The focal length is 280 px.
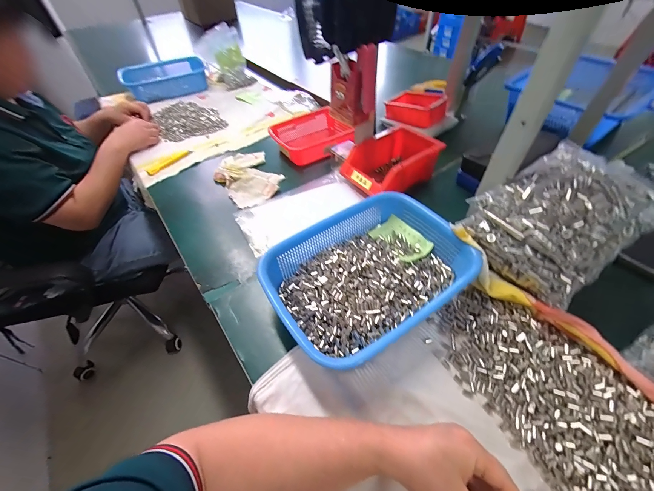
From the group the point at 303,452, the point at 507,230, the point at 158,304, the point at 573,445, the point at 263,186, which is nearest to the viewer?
the point at 303,452

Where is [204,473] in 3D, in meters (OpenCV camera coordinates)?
(-0.111, 0.207, 0.252)

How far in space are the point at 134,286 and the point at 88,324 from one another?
41.6 cm

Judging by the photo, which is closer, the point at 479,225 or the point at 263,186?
the point at 479,225

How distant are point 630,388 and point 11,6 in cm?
131.0

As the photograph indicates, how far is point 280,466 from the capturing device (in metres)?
0.262

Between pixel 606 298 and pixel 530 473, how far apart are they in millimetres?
635

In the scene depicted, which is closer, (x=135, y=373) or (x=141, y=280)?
(x=141, y=280)

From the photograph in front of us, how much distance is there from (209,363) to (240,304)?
0.907m

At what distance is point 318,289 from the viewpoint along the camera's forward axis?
0.399m

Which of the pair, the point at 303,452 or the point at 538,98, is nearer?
the point at 303,452

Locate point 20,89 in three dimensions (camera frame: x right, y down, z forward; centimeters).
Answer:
(-74.4, -37.8, 67.3)

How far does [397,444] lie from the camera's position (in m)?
0.256

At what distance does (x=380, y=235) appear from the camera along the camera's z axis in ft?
1.591

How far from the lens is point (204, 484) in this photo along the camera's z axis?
9.83 inches

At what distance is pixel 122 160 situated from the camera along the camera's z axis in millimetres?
738

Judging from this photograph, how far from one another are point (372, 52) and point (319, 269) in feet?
1.187

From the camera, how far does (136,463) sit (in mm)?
234

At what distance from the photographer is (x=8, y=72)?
0.643 meters

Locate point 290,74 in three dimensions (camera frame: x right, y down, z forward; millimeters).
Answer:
(-298, -1393, 2271)

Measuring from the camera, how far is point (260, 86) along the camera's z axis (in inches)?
40.72

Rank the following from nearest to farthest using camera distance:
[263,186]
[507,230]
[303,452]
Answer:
1. [303,452]
2. [507,230]
3. [263,186]

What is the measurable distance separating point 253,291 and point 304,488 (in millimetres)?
256
